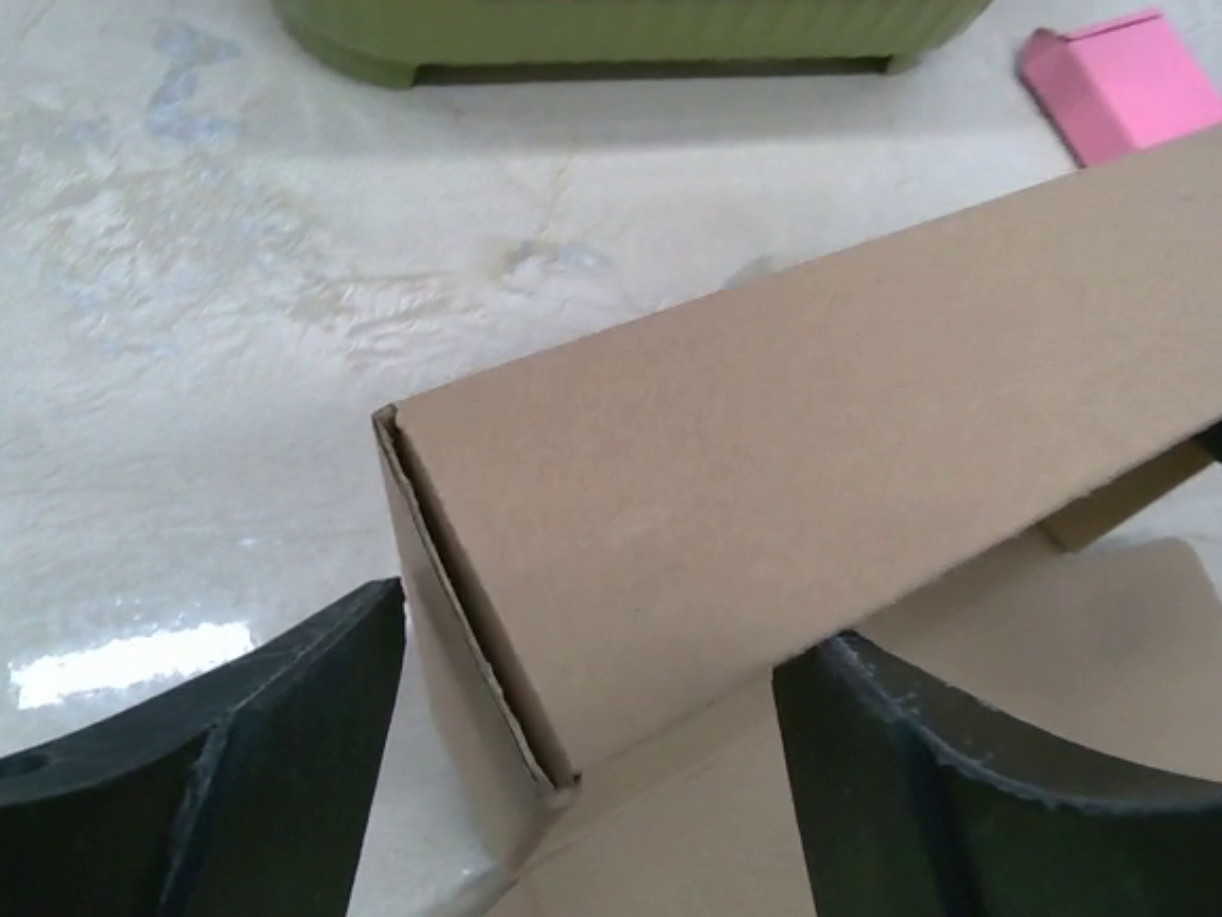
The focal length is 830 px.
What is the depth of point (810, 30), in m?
0.354
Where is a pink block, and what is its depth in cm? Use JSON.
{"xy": [1121, 87], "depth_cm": 42.1}
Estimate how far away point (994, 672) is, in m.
0.331
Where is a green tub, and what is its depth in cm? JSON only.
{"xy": [378, 15], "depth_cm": 29.2}
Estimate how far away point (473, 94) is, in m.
0.349
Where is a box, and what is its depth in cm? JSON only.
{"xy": [642, 511], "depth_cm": 12.1}
